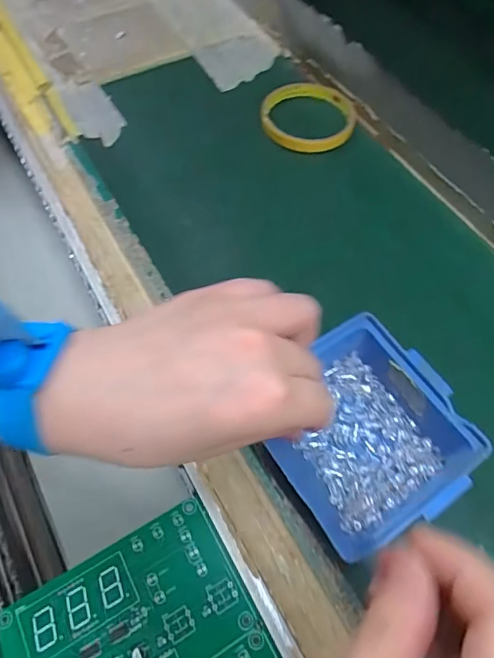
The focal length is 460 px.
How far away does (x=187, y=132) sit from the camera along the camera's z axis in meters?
0.41

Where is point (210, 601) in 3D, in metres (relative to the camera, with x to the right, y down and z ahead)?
(-0.020, 0.150, 0.254)

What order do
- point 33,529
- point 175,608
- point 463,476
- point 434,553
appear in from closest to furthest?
point 434,553 < point 463,476 < point 175,608 < point 33,529

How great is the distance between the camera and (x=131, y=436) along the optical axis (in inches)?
6.98

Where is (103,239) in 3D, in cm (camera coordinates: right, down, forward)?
(-11.1, -6.9, 35.8)

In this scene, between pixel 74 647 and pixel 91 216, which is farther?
pixel 91 216

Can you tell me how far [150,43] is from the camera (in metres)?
0.49

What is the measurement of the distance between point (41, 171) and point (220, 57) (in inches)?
8.56

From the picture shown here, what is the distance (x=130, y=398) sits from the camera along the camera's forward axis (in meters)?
0.17

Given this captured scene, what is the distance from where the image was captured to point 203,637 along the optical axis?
246mm

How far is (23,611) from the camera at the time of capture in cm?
25.3

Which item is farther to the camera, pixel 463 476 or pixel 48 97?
pixel 48 97

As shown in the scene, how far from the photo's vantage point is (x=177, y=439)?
182mm

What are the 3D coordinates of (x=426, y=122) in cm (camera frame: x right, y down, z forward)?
(14.3, -16.5, 36.8)

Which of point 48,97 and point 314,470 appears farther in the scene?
point 48,97

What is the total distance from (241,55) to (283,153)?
147 millimetres

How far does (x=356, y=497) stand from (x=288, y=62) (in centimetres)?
41.4

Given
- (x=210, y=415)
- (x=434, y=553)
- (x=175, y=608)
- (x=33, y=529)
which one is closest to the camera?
(x=434, y=553)

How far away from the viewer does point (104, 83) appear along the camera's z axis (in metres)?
0.45

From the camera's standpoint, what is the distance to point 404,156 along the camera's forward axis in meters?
0.40

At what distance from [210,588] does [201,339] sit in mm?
157

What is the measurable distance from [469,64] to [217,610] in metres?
2.09

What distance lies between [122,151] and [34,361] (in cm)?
29.1
